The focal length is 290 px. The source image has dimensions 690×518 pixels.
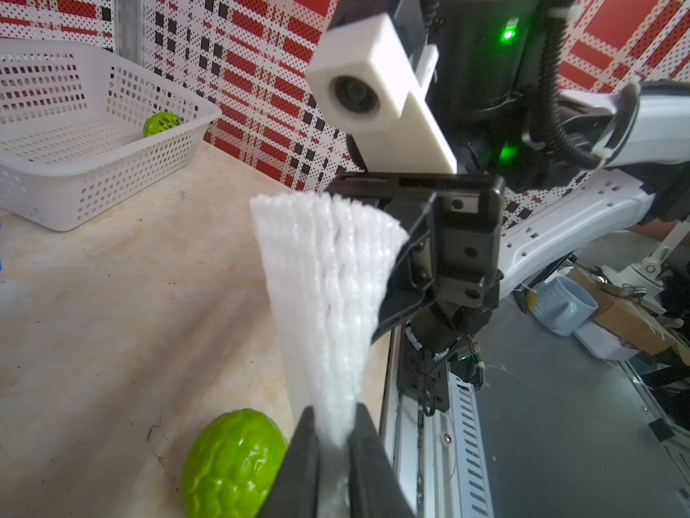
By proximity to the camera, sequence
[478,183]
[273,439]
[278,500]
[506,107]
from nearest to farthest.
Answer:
[278,500]
[478,183]
[506,107]
[273,439]

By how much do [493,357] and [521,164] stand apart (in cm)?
37.6

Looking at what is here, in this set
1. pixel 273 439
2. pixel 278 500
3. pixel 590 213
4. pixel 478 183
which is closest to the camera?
pixel 278 500

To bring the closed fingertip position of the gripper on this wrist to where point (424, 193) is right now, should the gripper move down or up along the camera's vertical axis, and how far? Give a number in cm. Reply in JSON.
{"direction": "up", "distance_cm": 8.2}

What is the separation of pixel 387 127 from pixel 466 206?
0.063 m

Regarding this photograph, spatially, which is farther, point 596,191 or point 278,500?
point 596,191

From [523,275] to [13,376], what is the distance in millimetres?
512

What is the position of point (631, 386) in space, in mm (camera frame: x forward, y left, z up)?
(631, -592, -247)

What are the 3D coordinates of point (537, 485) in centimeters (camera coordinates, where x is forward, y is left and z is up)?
(36.1, -22.9, -25.4)

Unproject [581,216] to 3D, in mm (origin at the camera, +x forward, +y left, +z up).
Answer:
(368, -288, 48)

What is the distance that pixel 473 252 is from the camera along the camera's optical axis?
16.7 cm

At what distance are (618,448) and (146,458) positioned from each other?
647mm

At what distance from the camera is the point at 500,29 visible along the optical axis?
0.527 ft

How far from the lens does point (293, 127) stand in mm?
654

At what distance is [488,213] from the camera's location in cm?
15.4

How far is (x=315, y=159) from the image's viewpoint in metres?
0.680

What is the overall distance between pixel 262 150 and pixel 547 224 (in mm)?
590

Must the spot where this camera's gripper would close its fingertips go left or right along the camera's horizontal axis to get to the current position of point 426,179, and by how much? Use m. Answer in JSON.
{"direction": "right", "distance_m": 0.049}

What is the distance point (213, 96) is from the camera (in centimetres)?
65.6

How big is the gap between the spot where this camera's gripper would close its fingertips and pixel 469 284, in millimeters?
111

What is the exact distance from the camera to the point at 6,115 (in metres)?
0.393

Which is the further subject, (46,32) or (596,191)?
(46,32)

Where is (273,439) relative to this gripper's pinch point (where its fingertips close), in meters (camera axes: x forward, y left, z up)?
(0.122, 0.050, -0.078)

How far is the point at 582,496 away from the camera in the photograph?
378mm

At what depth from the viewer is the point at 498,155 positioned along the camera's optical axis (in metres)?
0.222

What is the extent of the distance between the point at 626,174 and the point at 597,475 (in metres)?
0.377
